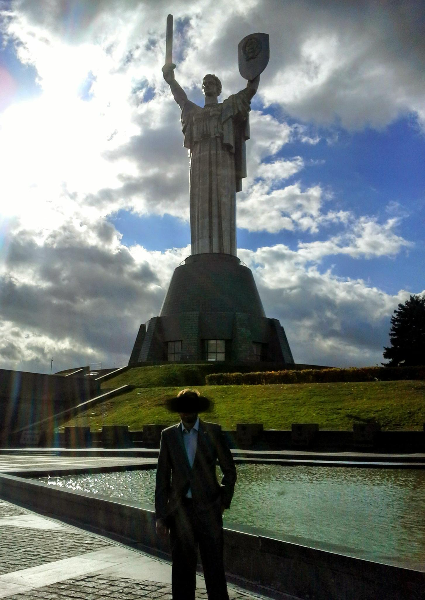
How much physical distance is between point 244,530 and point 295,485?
15.0ft

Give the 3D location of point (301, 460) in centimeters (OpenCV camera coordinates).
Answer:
(191, 341, 1170)

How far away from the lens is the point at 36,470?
9.21 meters

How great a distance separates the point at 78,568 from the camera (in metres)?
4.39

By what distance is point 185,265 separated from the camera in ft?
121

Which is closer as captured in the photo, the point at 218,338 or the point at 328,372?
the point at 328,372

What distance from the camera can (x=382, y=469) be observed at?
1078 cm

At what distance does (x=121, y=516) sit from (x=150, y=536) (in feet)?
1.85

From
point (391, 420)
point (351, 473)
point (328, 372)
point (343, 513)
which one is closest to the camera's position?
point (343, 513)

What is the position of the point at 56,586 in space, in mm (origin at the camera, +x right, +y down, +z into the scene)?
(-1117, 2054, 3941)

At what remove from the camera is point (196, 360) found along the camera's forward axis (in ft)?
102

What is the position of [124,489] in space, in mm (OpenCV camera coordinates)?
(-1360, 2926, 8492)

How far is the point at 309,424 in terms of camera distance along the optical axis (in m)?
14.5

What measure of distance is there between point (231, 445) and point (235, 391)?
7595 mm

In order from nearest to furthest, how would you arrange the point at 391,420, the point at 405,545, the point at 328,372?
1. the point at 405,545
2. the point at 391,420
3. the point at 328,372

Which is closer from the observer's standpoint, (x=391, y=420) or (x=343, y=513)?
(x=343, y=513)

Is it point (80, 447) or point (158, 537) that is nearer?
point (158, 537)

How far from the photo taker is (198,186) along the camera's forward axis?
3822 centimetres

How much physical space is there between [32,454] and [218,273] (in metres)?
21.4

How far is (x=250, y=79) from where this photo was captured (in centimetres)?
3753

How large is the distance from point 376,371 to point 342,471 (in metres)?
13.9

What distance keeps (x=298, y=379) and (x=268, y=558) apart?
68.7ft

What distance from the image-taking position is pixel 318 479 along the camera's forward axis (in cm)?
933
